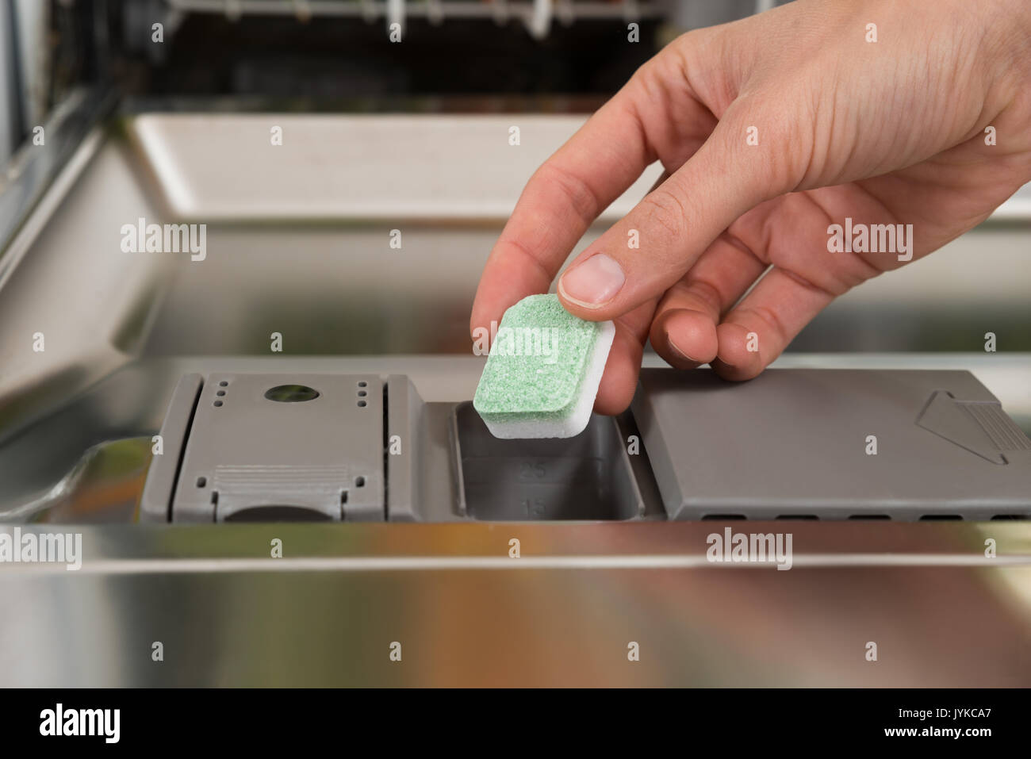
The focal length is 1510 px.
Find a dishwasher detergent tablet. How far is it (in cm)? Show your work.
Pixel: (542, 371)
Endpoints: (505, 437), (572, 315)
Size in pixels = sqrt((572 - 505)^2 + (437 - 315)^2) = 139 px
Physical size: about 3.3 cm
Depth = focal length * physical size / size in pixels = 1510 * 3.3 / 139 = 35.8 cm
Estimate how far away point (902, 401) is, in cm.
37.3
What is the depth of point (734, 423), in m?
0.36
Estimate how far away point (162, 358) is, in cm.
43.5
